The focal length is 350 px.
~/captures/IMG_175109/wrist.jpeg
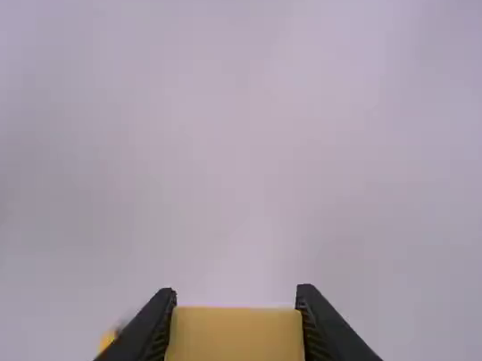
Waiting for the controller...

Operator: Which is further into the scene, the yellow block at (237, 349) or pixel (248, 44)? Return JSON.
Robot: {"estimate": "pixel (248, 44)"}
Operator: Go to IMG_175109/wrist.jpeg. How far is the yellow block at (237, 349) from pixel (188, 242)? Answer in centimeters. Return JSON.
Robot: {"estimate_cm": 21.3}
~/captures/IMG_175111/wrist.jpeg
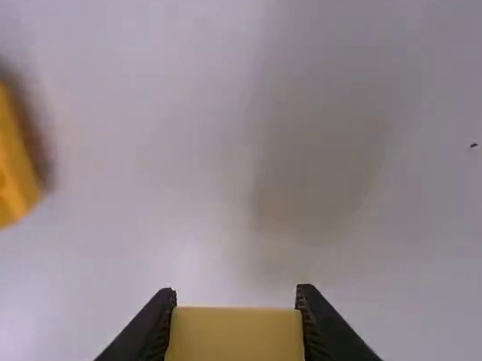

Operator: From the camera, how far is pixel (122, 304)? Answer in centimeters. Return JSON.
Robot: {"estimate_cm": 17.9}
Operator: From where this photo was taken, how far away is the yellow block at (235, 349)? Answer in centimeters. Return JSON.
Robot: {"estimate_cm": 8.4}
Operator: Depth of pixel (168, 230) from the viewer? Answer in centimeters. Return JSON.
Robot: {"estimate_cm": 14.7}
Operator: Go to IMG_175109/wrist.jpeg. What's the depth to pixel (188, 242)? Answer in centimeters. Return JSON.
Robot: {"estimate_cm": 29.2}
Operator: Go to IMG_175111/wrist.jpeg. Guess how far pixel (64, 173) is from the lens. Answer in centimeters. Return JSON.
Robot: {"estimate_cm": 14.3}
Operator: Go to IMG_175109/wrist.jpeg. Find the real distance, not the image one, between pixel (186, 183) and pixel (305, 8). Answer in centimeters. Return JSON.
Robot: {"estimate_cm": 18.8}
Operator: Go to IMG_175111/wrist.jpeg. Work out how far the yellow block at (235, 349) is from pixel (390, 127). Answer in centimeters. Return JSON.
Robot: {"estimate_cm": 7.8}
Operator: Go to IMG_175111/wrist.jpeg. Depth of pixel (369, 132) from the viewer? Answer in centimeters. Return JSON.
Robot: {"estimate_cm": 11.0}
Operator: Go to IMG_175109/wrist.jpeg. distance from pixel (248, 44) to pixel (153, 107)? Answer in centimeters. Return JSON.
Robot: {"estimate_cm": 10.5}
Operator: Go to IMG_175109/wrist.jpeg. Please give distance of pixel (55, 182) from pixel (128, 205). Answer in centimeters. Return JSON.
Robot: {"estimate_cm": 8.3}
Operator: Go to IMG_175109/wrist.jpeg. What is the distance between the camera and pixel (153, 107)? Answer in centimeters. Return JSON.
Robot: {"estimate_cm": 32.4}
